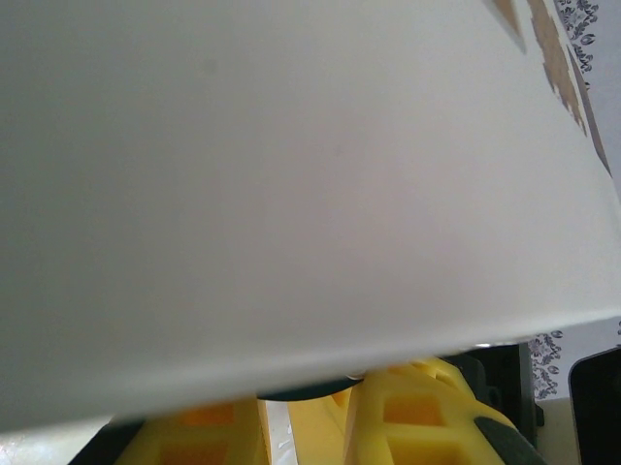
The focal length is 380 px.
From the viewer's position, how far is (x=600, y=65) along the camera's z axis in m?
0.49

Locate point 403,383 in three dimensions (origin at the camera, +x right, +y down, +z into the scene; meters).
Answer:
(0.020, 0.029, 0.075)

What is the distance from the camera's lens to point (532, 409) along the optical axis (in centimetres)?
14.7

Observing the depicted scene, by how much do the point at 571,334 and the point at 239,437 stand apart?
657 mm

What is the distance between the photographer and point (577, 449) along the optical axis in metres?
0.12

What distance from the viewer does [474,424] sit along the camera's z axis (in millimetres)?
61

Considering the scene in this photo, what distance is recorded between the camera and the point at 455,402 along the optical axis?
68mm

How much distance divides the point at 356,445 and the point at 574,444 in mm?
115

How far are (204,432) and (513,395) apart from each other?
5.28 inches

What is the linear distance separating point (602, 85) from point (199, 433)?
640 millimetres

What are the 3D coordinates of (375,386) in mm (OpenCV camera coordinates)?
(14, 29, 74)

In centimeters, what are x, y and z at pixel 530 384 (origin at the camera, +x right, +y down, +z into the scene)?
(9.2, 6.0, 15.3)

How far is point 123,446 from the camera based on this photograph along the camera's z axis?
0.06 metres

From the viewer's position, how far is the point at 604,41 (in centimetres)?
48.8

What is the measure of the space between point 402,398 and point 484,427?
0.050ft

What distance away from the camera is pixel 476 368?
0.459 ft

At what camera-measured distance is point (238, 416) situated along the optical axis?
2.52 inches
